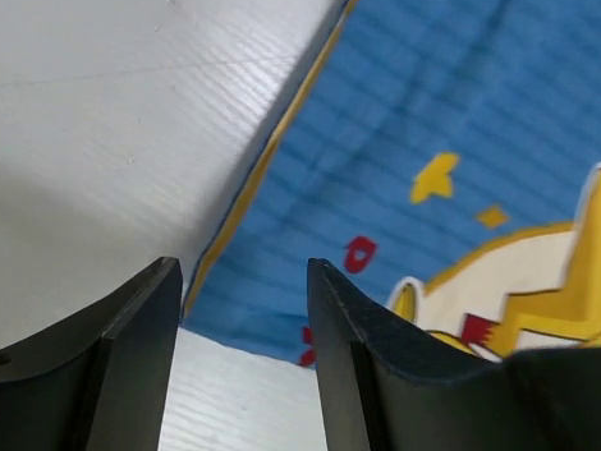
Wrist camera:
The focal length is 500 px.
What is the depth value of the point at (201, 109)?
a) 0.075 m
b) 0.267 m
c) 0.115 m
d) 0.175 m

d

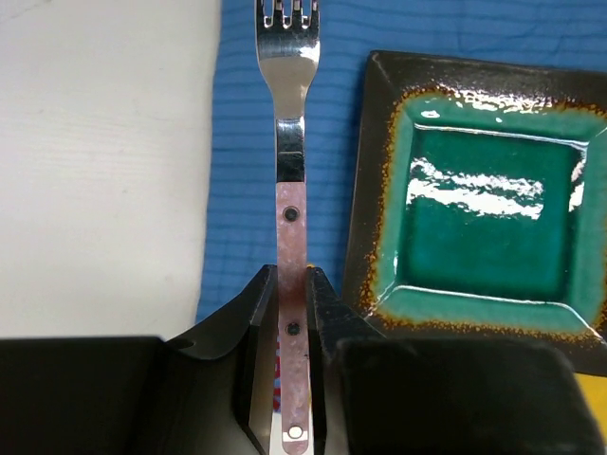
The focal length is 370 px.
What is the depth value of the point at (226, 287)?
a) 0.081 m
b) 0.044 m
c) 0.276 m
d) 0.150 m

c

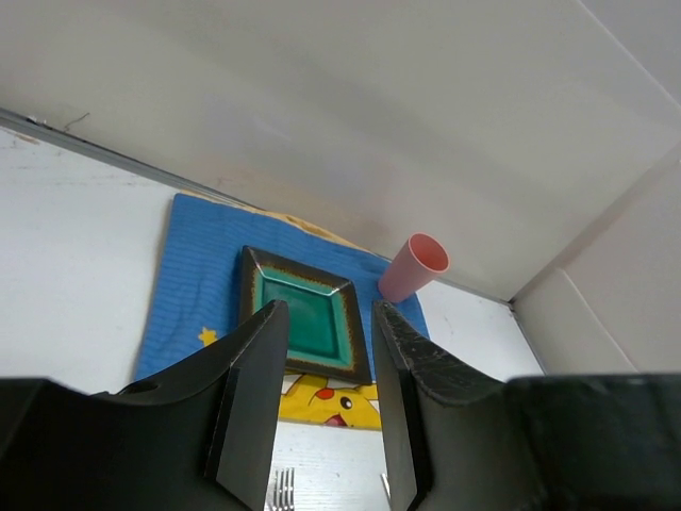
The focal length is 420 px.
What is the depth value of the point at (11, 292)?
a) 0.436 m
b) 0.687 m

a

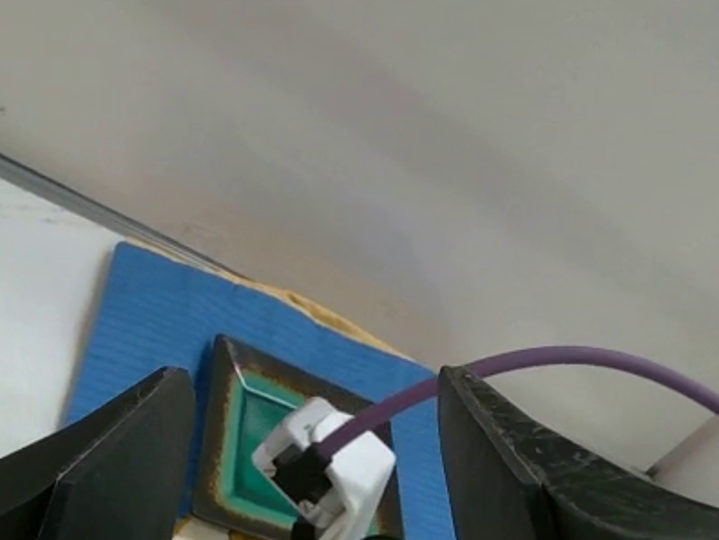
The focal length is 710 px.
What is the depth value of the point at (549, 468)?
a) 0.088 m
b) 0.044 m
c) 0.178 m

a

